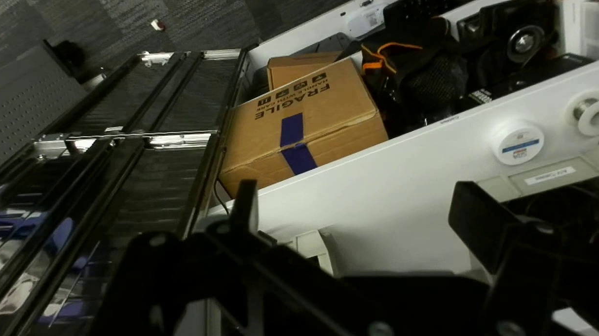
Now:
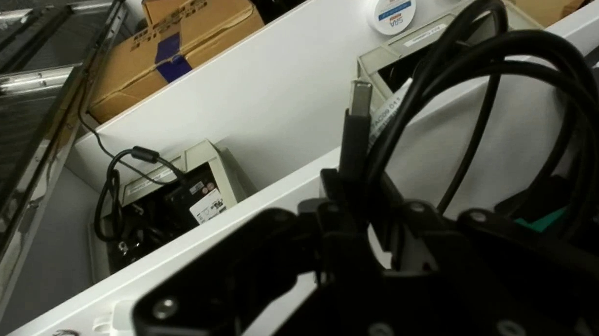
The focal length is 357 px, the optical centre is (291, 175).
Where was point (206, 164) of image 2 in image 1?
[315, 257]
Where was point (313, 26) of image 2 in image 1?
[434, 146]
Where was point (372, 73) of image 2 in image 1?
hidden
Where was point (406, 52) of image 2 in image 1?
[527, 191]
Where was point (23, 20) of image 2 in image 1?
[165, 62]
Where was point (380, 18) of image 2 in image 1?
[504, 151]
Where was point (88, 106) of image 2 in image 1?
[218, 172]
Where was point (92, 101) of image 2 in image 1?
[222, 169]
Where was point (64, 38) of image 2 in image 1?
[199, 92]
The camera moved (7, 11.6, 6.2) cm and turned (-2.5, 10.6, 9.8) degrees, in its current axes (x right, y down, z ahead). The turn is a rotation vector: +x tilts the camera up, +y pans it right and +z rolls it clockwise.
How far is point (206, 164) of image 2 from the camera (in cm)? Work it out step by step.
In image 1: (315, 257)
Lens distortion: small
With the camera's turn undone = (315, 257) rotated by (2.5, -10.6, -9.8) degrees = (261, 241)
Shift in y = 241 - 164 = 77 px
Pixels from centre = 241 - 175 = 66 px
Depth = (focal length * move down - pixels from centre * move ahead) / shift = (357 * 11.6 - 66 * 6.2) / 77 = (4141.2 - 409.2) / 77 = 3732 / 77 = 48.5 cm
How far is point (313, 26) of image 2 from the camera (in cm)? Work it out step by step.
In image 1: (434, 146)
Lens distortion: small
With the camera's turn undone = (434, 146) rotated by (2.5, -10.6, -9.8) degrees = (355, 115)
Shift in y = 115 - 26 = 89 px
Pixels from centre = 115 - 175 = -60 px
Depth = (focal length * move down - pixels from centre * move ahead) / shift = (357 * 11.6 - (-60) * 6.2) / 89 = (4141.2 - (-372)) / 89 = 4513.2 / 89 = 50.7 cm
